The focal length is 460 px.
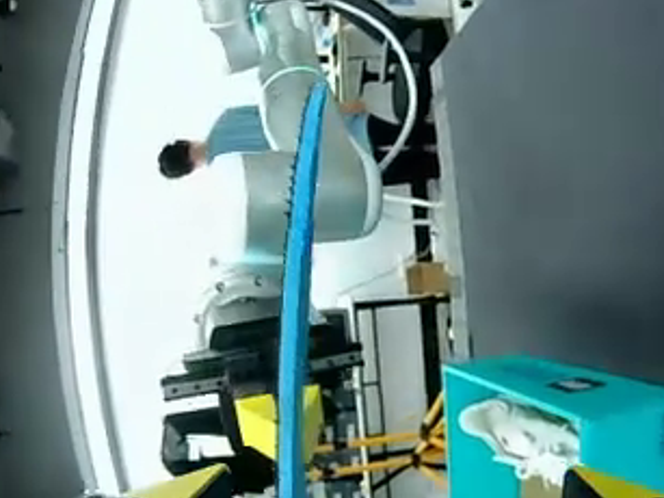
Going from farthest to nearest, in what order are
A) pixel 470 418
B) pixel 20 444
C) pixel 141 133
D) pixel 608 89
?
pixel 141 133 → pixel 20 444 → pixel 470 418 → pixel 608 89

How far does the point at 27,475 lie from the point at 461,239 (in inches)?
130.17

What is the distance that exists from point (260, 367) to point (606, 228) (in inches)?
16.93

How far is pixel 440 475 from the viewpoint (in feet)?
8.542

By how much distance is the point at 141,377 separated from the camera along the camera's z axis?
3032 mm

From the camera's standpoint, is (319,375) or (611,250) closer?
(319,375)

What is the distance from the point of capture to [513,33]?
2.152ft

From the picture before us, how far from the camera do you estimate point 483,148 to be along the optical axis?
0.803 meters

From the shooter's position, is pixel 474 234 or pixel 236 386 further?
pixel 474 234

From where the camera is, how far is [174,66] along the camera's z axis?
129.39 inches

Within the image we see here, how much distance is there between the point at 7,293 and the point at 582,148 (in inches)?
132.08

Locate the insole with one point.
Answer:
(301,379)

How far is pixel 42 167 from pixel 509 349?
10.573 feet

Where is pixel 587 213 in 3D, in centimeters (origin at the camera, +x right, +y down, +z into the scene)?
(32.0, -5.2, 51.4)

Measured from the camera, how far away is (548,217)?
60.3 centimetres

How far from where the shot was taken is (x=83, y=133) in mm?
2826

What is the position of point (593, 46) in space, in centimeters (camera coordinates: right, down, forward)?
(31.4, -26.7, 46.7)

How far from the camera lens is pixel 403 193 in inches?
134.08
